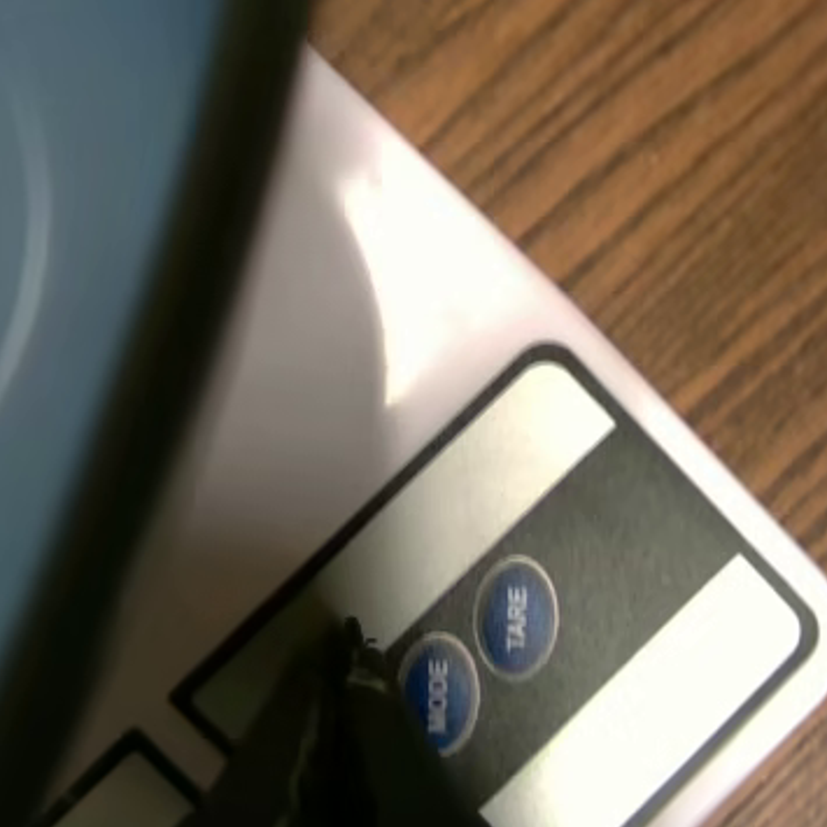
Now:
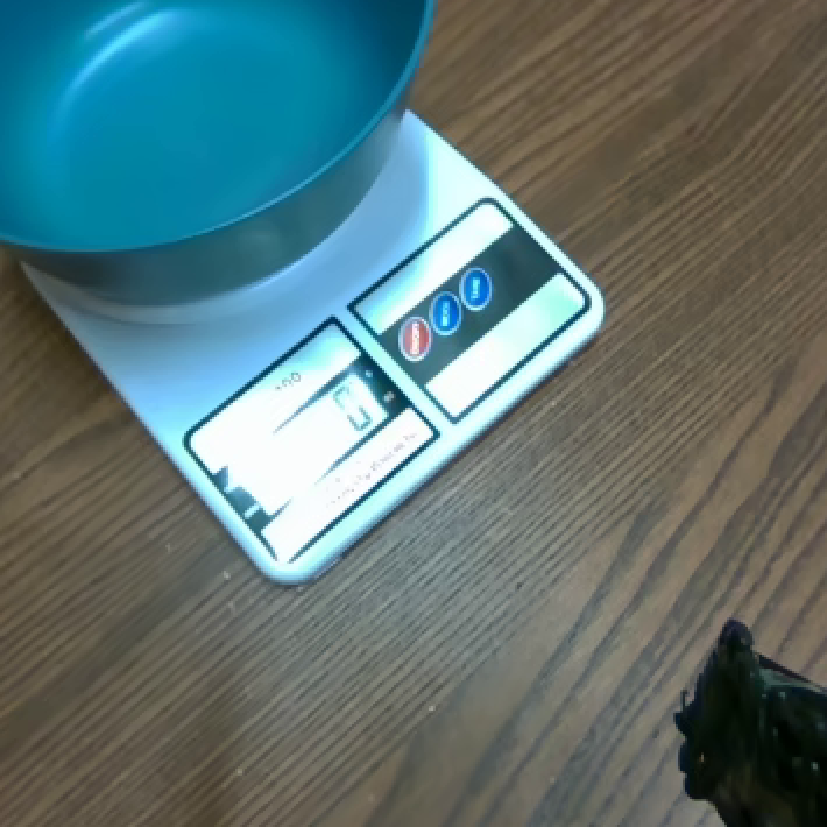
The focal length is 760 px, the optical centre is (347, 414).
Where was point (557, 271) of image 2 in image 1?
[733, 551]
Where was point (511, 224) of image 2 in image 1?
[613, 423]
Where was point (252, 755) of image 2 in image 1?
out of view
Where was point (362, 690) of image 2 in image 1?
out of view
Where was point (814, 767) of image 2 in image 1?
on the gripper
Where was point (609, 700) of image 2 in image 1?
out of view
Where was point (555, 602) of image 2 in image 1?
out of view
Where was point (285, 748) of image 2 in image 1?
out of view
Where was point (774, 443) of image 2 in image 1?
out of view
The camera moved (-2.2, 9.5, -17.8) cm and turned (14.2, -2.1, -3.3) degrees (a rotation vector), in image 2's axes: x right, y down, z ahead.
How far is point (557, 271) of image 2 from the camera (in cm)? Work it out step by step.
Same point in image 1: (733, 551)
Lens distortion: small
Without the rotation = (733, 551) rotated by (-14.2, 2.1, 3.3) degrees = (789, 791)
Disparity in y = 791 - 271 = 520 px
Pixels from centre = 791 - 414 = 377 px
Depth = (focal length * move down - pixels from centre * move ahead) / disparity = (760 * 9.5 - 377 * (-17.8)) / 520 = (7220 - (-6710.6)) / 520 = 13930.6 / 520 = 26.8 cm
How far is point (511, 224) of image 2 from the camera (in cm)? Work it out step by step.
Same point in image 1: (613, 423)
Lens distortion: small
Without the rotation = (613, 423) rotated by (-14.2, 2.1, 3.3) degrees = (649, 635)
Disparity in y = 635 - 224 = 411 px
Pixels from centre = 635 - 414 = 221 px
Depth = (focal length * move down - pixels from centre * move ahead) / disparity = (760 * 9.5 - 221 * (-17.8)) / 411 = (7220 - (-3933.8)) / 411 = 11153.8 / 411 = 27.1 cm
